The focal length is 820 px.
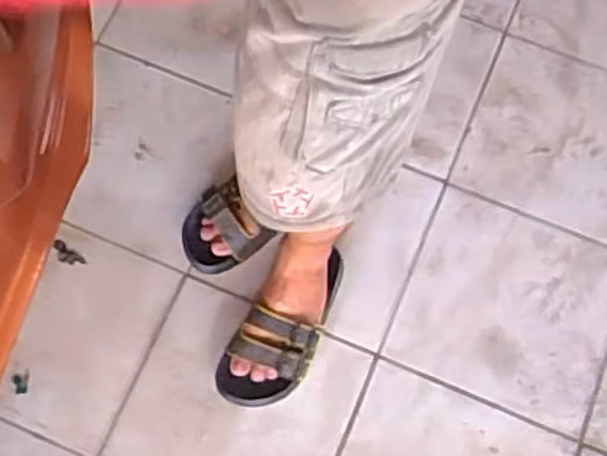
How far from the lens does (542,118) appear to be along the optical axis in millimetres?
1360

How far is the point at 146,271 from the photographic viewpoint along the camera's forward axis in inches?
46.54

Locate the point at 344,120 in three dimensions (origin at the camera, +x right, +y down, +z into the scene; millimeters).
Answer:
(27, -80, 640)

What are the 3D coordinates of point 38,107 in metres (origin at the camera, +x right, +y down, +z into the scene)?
(-0.250, -0.112, 0.756)

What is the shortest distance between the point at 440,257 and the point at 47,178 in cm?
64.7

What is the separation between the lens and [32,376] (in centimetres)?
108.6

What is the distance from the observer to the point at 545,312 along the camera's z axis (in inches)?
48.32

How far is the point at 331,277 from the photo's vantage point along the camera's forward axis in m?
1.180

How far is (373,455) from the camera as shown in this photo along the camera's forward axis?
1.103 metres

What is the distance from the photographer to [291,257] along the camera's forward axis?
107.5cm

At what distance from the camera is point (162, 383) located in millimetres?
1114

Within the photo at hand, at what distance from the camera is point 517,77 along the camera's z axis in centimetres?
137.3

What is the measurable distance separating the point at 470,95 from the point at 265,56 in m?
0.772

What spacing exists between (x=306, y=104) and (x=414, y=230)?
647mm

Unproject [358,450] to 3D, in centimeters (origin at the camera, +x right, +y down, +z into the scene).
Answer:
(7.2, 30.6, 110.6)
